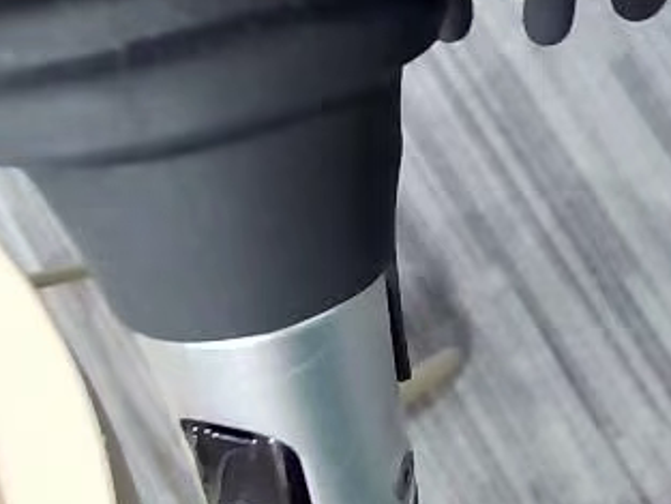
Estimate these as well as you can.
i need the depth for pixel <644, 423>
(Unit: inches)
23.9 inches
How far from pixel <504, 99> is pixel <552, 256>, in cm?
16.0 centimetres
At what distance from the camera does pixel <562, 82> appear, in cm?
56.7 centimetres
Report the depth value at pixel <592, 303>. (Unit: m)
0.604 metres
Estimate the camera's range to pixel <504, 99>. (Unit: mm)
600 millimetres
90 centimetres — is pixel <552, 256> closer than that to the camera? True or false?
True
